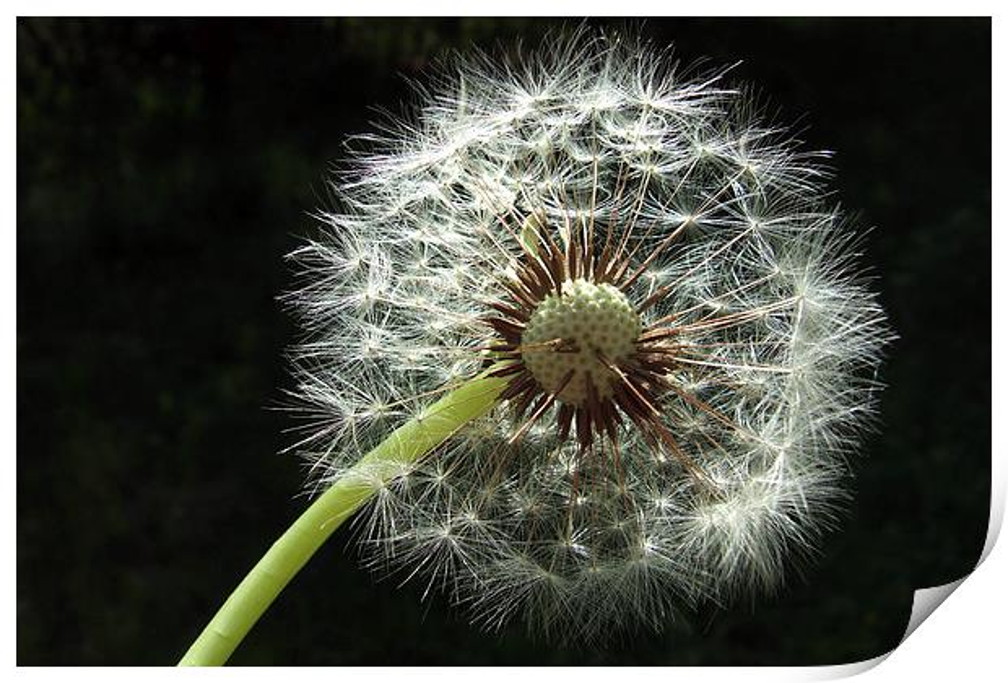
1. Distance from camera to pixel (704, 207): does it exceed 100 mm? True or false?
True
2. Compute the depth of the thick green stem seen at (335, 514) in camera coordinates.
171 mm
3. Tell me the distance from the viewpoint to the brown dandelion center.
167 mm
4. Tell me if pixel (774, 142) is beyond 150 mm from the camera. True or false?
True
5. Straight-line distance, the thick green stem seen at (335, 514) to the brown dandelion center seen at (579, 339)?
25 mm
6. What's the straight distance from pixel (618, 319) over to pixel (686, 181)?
24 mm
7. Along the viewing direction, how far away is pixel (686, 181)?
187 mm
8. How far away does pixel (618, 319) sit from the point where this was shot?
169 mm
